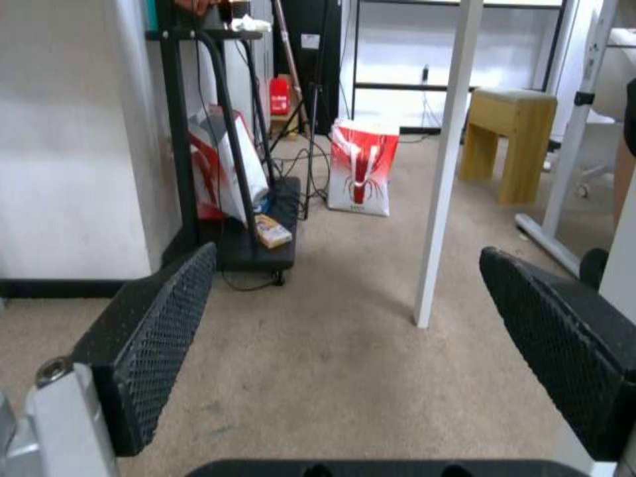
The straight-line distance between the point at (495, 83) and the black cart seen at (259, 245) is 2.66 m.
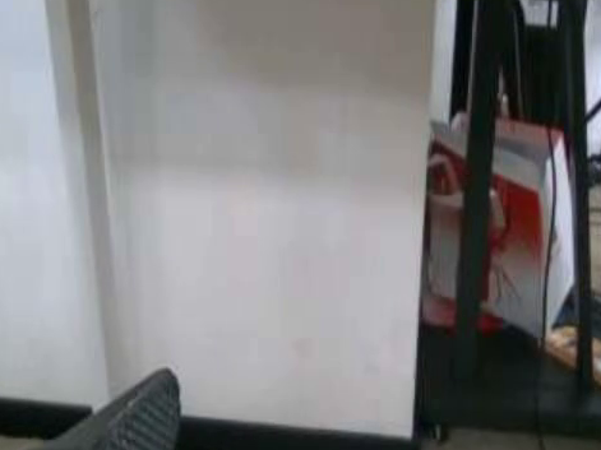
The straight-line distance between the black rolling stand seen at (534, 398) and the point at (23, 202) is 0.81 m.
